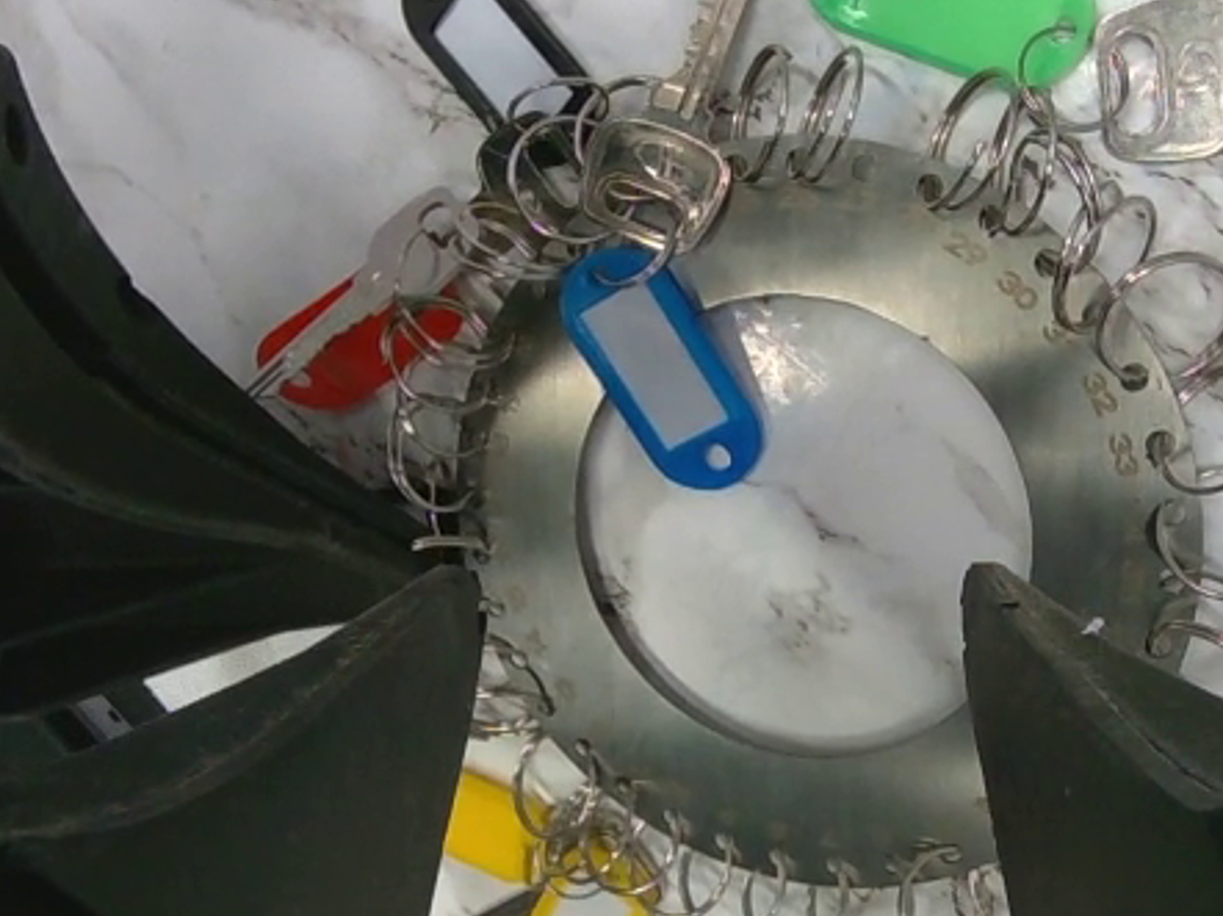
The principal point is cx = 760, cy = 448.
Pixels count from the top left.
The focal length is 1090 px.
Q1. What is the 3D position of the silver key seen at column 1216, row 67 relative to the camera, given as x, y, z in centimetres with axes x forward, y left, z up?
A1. (16.5, -7.0, 5.8)

